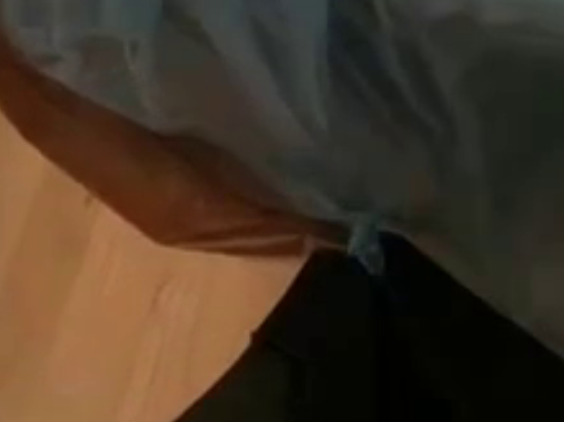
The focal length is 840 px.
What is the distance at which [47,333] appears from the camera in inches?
14.38

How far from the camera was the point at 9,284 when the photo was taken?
386 mm

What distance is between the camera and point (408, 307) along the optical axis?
0.277 feet

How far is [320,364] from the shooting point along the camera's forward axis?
0.072 meters

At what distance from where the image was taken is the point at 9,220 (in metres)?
0.401

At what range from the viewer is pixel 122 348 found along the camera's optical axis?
344mm

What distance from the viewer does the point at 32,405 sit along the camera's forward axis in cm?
35.4

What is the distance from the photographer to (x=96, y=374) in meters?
0.346

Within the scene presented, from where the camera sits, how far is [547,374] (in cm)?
6.9

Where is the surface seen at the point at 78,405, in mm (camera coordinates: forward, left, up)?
(345, 82, -77)
